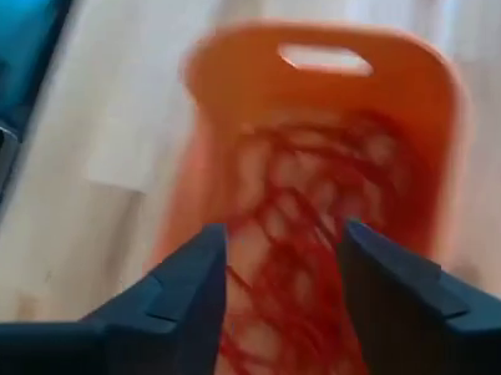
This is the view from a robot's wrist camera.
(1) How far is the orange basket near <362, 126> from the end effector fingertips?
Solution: Approx. 9.5 centimeters
